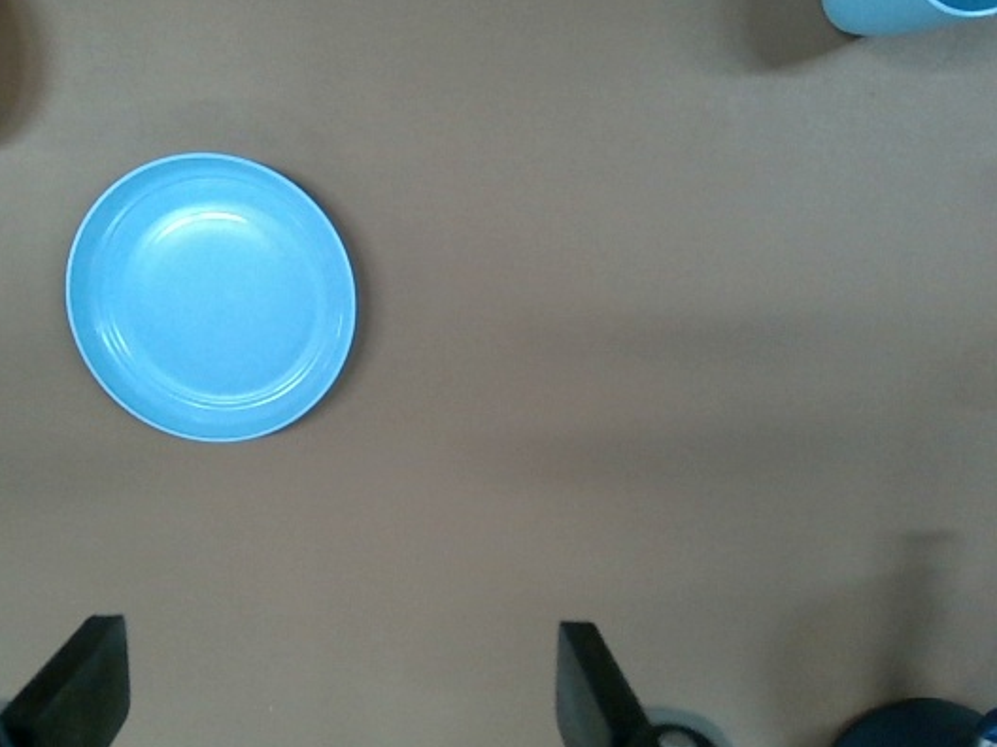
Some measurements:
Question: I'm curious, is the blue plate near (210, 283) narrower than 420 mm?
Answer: yes

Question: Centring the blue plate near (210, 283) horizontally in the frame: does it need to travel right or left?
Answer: right

